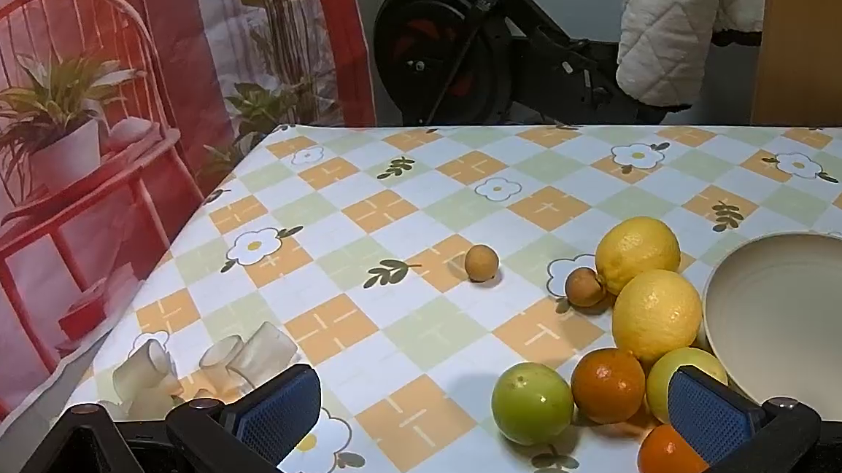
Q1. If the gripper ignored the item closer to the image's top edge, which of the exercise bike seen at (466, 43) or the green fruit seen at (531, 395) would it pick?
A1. the green fruit

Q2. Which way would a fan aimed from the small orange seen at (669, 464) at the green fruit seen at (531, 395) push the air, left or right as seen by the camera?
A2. left

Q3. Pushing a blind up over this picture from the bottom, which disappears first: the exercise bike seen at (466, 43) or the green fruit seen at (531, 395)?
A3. the green fruit

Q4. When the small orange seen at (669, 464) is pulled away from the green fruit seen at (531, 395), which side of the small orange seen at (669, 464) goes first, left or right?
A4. right

